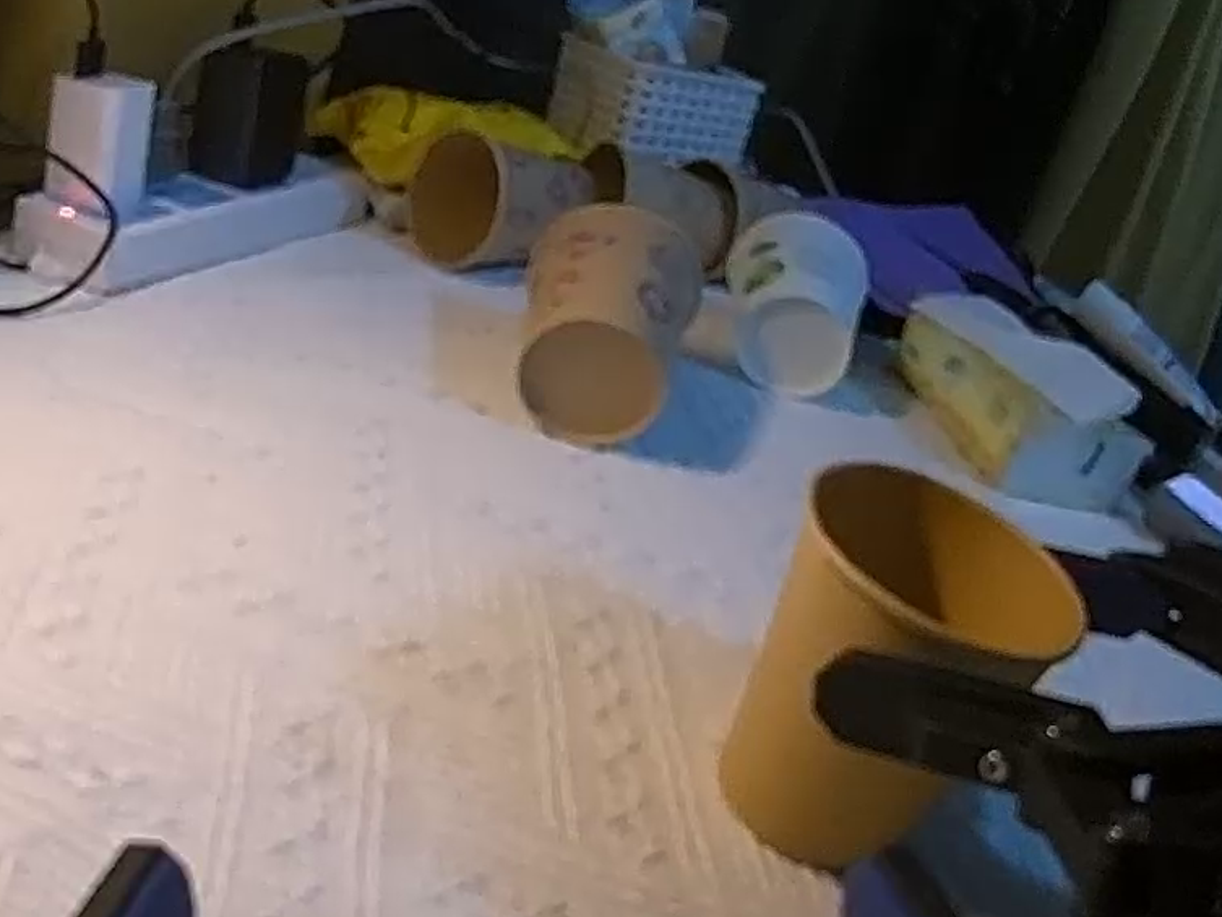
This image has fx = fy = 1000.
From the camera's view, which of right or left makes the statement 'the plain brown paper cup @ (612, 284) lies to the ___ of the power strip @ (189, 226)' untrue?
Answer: left
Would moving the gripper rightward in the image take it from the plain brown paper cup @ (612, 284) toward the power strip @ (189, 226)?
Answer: no
